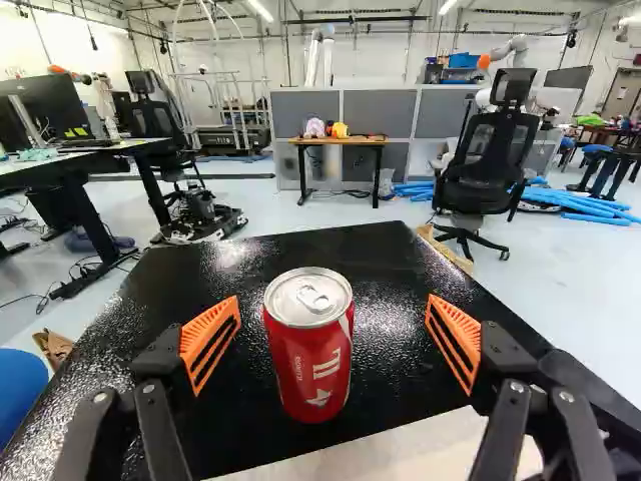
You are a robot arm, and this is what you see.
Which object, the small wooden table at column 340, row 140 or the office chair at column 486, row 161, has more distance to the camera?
the small wooden table

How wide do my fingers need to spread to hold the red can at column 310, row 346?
0.05 meters

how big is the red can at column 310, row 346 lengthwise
0.11 meters

